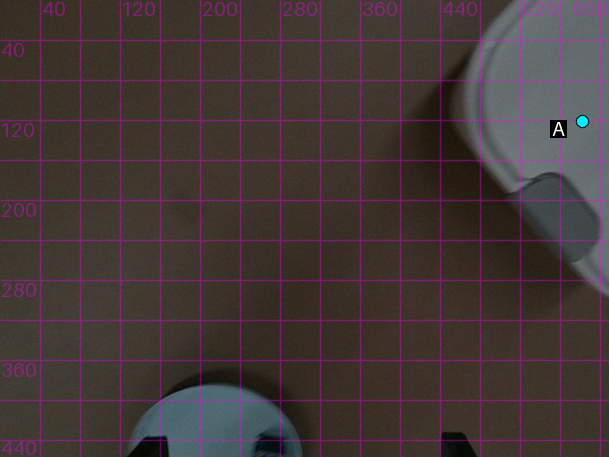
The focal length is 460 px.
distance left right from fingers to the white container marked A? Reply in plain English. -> Probably 6.4 inches to the right.
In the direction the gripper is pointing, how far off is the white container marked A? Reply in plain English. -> 5.3 inches more.
